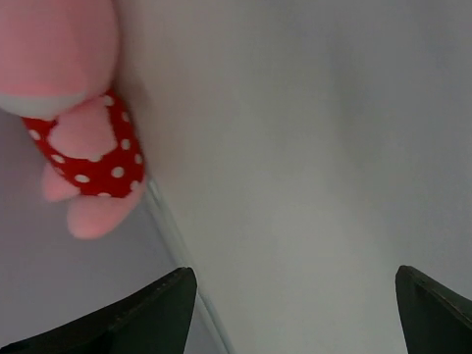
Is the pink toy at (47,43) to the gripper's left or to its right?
Left
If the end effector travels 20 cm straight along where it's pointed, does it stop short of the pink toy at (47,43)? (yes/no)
No
